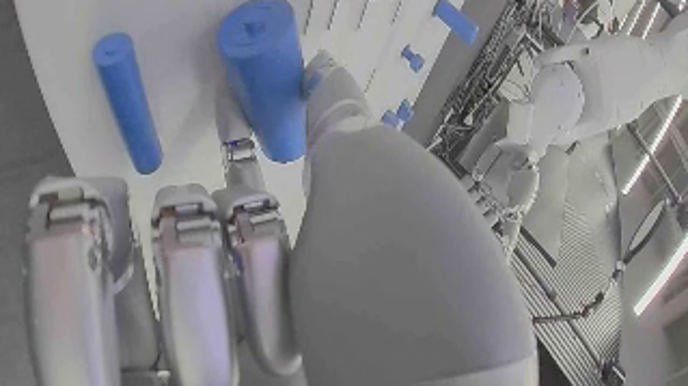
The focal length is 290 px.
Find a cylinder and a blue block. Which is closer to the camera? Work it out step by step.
Cylinder: at (115, 57), depth ≈ 7.8 cm
Blue block: at (445, 11), depth ≈ 23.9 cm
Depths: 7.8 < 23.9
Answer: cylinder
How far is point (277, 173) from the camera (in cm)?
22.8
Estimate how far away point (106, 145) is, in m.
0.104
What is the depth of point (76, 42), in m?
0.073
